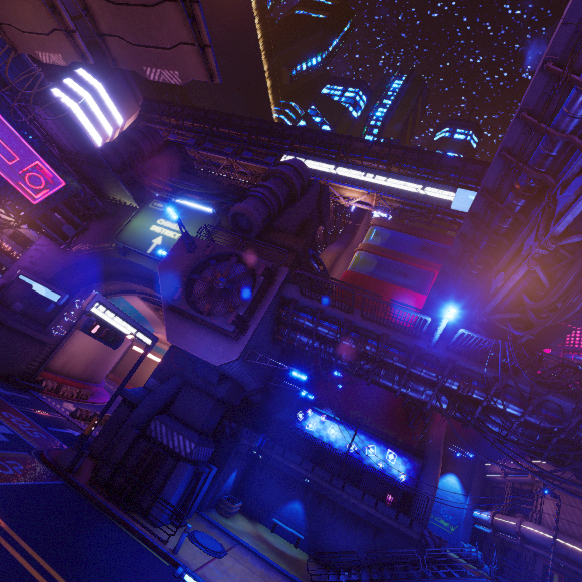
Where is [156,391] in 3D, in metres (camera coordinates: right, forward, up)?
(-8.05, 19.11, -6.01)

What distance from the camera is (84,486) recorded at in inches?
563

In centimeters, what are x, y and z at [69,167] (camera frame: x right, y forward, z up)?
(-1661, 2429, 924)

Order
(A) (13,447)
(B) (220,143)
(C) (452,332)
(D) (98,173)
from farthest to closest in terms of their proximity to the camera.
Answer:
(B) (220,143) → (D) (98,173) → (C) (452,332) → (A) (13,447)

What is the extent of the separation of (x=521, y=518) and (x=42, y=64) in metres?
78.1

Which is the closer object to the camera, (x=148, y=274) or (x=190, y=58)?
(x=190, y=58)

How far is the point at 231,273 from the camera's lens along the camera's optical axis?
17.1 m

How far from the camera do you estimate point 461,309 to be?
782 inches

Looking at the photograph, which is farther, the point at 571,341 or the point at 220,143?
the point at 220,143

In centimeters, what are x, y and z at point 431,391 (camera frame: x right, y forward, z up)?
(693, 1573, -496)

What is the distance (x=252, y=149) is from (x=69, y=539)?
54.5 metres

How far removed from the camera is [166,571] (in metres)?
11.7

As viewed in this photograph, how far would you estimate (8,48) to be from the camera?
661 inches

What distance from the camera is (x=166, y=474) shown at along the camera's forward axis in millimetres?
15153

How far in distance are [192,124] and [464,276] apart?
5602cm

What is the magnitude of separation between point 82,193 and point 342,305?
24176 mm

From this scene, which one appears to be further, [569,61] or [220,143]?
[220,143]

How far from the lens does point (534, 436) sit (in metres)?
14.2

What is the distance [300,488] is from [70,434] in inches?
643

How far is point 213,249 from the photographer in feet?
57.4

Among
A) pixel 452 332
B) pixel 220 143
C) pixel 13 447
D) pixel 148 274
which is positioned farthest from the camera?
pixel 220 143

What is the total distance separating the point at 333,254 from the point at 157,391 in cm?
3654

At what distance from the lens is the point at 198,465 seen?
1693cm
